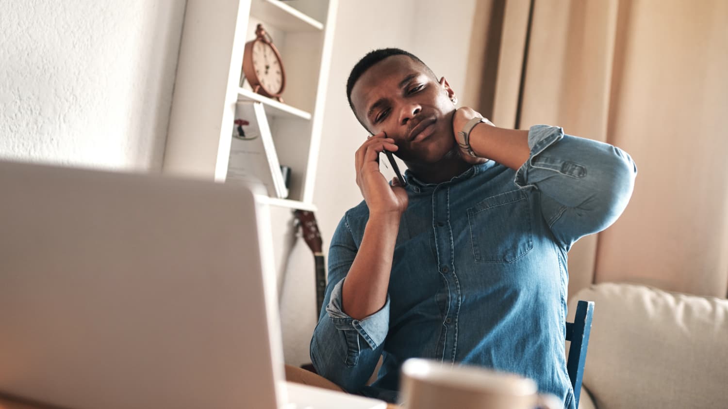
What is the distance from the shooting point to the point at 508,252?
113 cm

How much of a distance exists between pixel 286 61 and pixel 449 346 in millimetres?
1184

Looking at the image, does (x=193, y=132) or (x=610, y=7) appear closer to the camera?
(x=193, y=132)

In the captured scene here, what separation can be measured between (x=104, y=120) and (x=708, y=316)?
1.78 m

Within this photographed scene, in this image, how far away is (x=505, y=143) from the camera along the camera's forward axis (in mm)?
1121

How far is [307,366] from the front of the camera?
2162 millimetres

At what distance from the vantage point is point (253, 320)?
44 centimetres

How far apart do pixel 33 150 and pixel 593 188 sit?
44.3 inches

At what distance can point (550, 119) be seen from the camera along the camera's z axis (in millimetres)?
2307

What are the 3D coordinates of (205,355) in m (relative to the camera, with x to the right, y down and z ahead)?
(-0.12, 0.12, 0.47)

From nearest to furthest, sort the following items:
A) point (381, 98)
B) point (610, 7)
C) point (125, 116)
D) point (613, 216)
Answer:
point (613, 216)
point (381, 98)
point (125, 116)
point (610, 7)

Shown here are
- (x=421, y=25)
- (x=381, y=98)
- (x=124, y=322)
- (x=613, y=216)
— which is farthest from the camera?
(x=421, y=25)

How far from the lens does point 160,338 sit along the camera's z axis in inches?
18.7

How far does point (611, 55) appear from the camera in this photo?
7.25 ft

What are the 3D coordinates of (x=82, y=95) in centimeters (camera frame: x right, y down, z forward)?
(-65, -25, 137)

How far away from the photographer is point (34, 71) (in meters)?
1.25

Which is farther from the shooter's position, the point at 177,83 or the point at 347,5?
the point at 347,5

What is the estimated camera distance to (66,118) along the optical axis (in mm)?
1343

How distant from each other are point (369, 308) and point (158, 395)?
556 millimetres

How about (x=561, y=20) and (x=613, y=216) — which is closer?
(x=613, y=216)

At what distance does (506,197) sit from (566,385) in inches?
14.6

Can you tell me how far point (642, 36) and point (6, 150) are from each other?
81.3 inches

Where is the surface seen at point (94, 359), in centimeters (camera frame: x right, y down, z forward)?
(-23, 13, 51)
